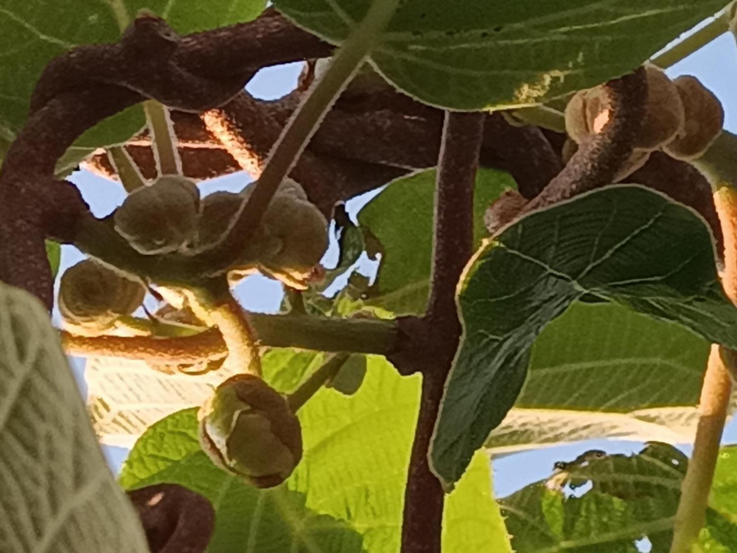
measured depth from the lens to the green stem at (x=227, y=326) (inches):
10.8
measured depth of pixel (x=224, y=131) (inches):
12.0
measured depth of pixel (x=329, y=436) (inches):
15.0
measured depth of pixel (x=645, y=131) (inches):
10.8
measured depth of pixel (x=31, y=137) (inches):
10.0
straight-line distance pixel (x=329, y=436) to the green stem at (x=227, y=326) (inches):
4.3
